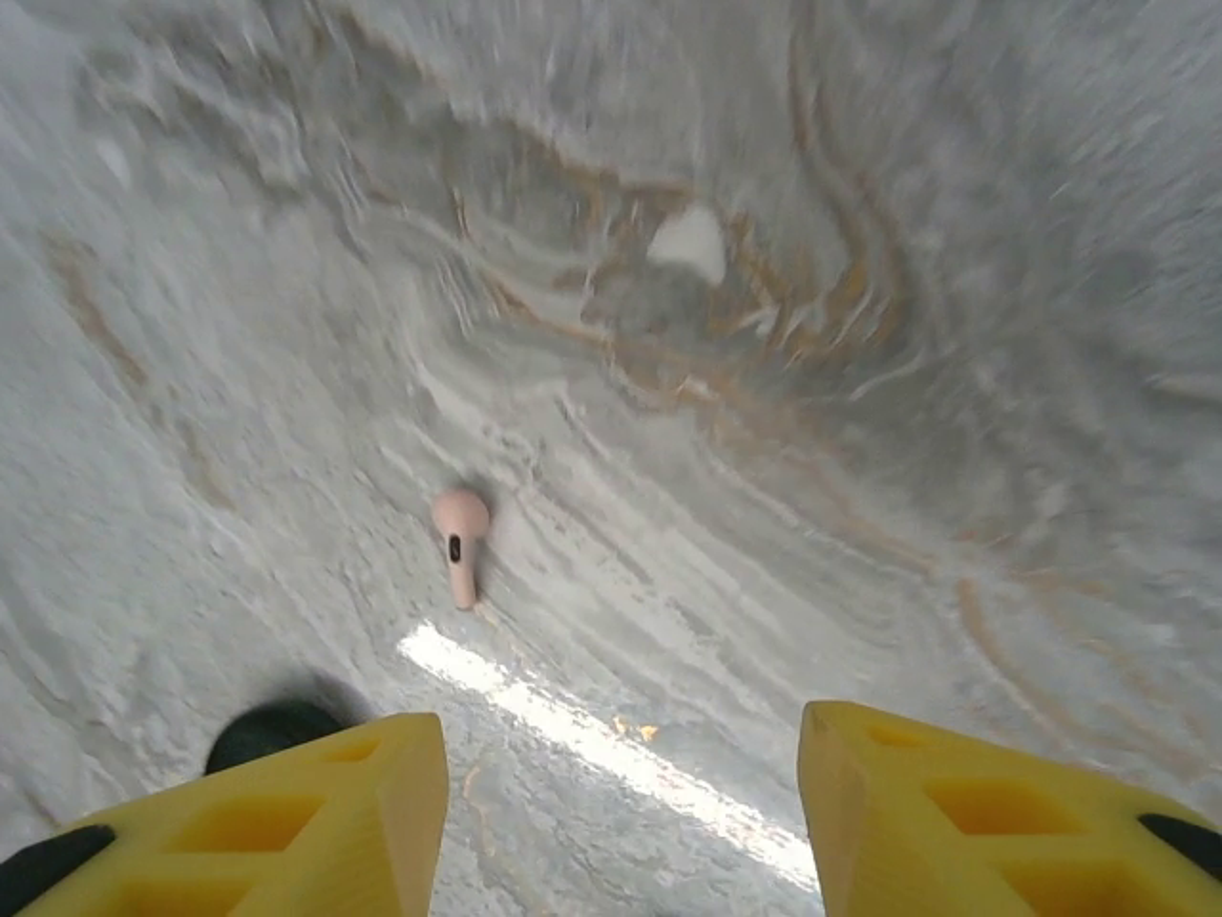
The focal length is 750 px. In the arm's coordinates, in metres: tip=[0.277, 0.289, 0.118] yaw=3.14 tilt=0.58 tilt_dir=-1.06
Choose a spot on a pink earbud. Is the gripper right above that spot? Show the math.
Pink earbud: pixel (461, 514)
Where the gripper would land: (740, 617)
Gap right in the image ≈ -0.073 m
Gap up in the image ≈ 0.027 m
Image right, in the arm's axes = (cos(yaw), sin(yaw)) = (cos(3.14), sin(3.14)) = (-1.000, 0.002)
Image up, in the arm's axes = (-sin(yaw), cos(yaw)) = (-0.002, -1.000)
Move = gap right × image right + gap up × image up = -0.073 × (-1.000, 0.002) + 0.027 × (-0.002, -1.000) = (0.073, -0.027) m
New position = tip + move = (0.277, 0.289) + (0.073, -0.027) = (0.350, 0.262) m
Length of the move = √(0.073² + (-0.027)²) = 0.078 m
Lined up (within 0.02 m)? 0.078 ≥ 0.02, so no
